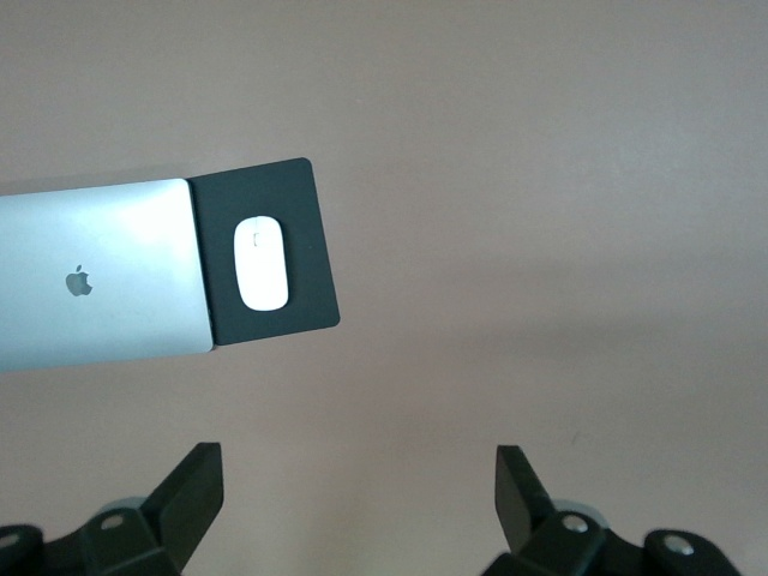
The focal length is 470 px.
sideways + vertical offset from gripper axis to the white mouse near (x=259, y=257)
0.143 metres left; 0.070 metres up.
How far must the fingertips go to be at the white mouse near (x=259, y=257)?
Approx. 0.429 metres.
